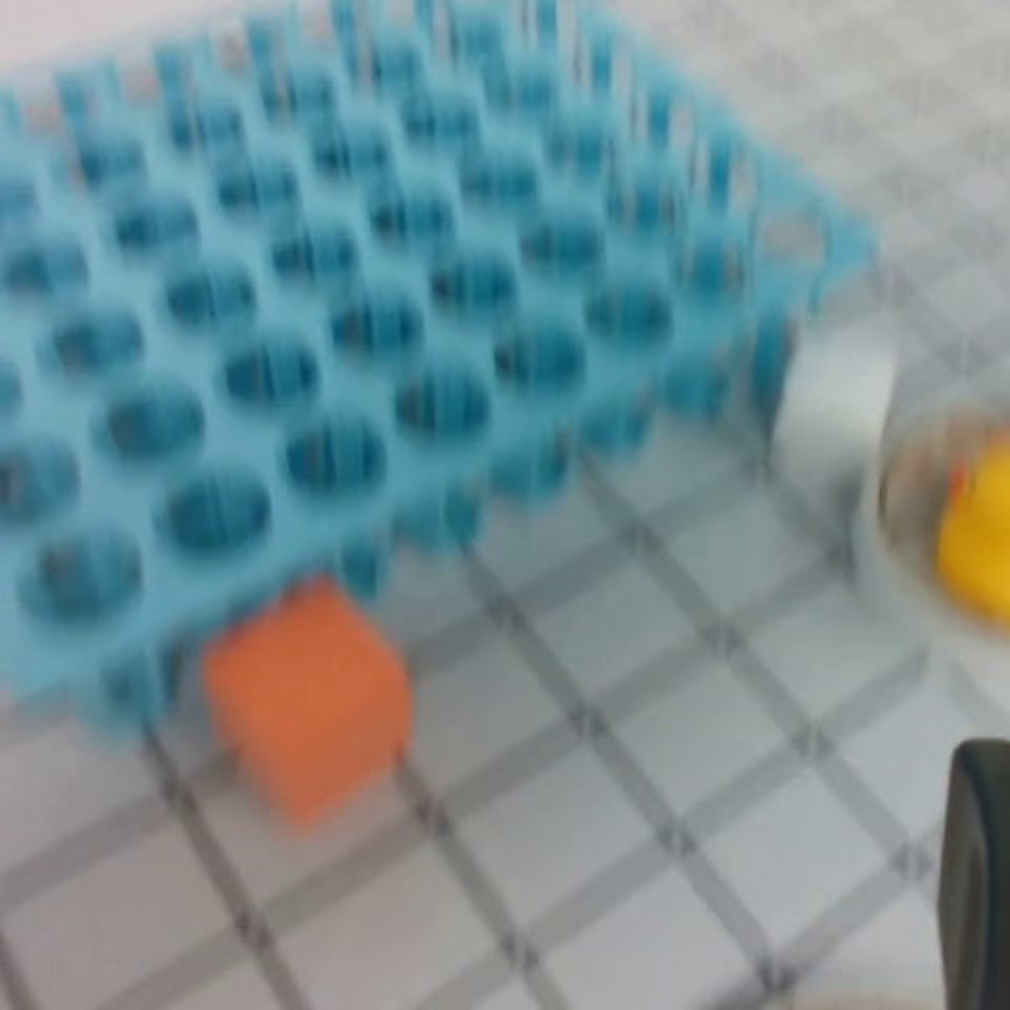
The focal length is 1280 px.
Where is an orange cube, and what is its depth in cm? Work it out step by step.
Location: (306, 682)
Opposite edges: (258, 617), (368, 781)
Apparent span = √((368 − 258)² + (781 − 617)²) = 197 px
Real span ≈ 5.0 cm
Distance = focal length × real span ÷ apparent span = 1280 × 5.0 ÷ 197 = 32.5 cm
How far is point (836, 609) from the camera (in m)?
0.39
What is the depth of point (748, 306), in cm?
38.8
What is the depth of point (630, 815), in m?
0.33
